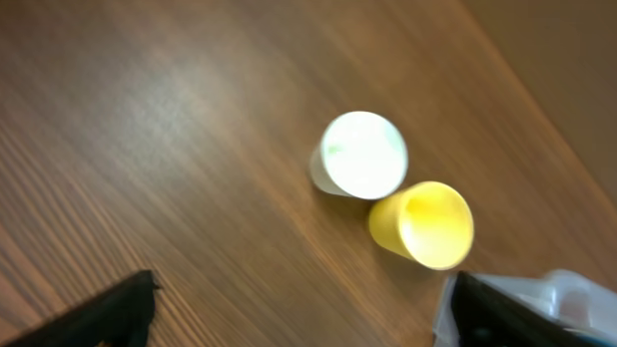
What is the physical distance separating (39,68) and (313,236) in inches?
12.16

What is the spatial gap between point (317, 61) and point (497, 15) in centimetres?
28.9

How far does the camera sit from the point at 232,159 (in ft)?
1.09

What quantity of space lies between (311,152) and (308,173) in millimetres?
25

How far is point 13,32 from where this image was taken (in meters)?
0.29

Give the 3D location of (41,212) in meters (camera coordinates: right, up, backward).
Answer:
(-0.235, -0.035, -0.280)

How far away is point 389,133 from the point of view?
0.963ft

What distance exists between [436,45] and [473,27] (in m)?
0.07

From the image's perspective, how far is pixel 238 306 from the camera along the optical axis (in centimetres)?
31.3

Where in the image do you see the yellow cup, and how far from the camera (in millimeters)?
(427, 223), 339 millimeters

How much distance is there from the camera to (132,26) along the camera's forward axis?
0.32 metres

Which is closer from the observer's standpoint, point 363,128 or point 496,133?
point 363,128

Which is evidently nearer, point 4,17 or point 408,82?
point 4,17

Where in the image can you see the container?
[579,290]

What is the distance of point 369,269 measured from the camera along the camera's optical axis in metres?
0.36

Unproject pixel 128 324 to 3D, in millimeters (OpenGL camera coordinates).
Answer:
(-45, -38, -80)

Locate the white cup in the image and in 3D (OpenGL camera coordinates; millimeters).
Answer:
(359, 155), at (48, 17, -307)

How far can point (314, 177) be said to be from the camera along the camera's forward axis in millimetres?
338

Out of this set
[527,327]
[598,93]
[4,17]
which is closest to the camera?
[527,327]

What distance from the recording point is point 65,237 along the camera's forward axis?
0.28m
